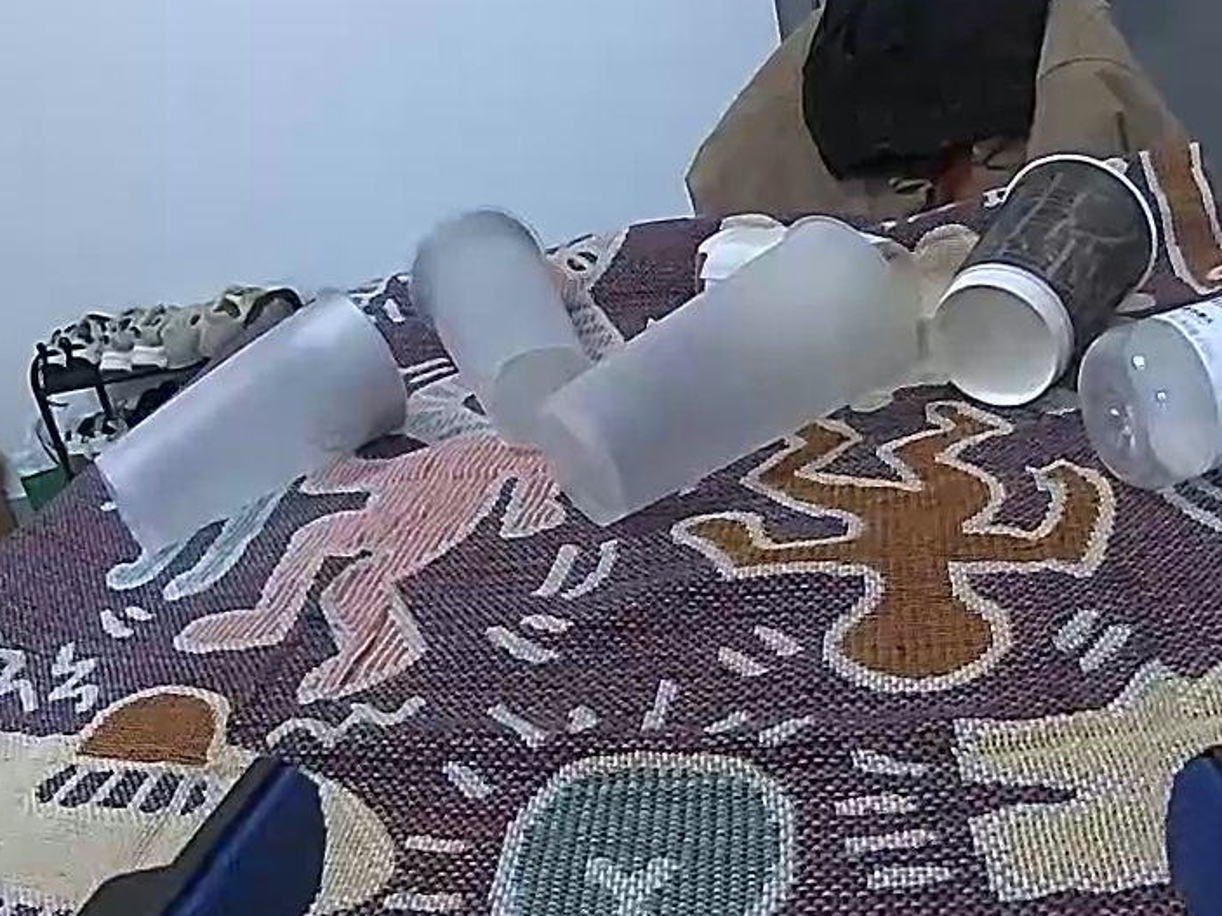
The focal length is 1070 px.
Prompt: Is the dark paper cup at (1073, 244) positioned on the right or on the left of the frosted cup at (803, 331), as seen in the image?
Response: right

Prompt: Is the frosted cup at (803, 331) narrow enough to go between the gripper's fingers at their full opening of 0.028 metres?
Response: no

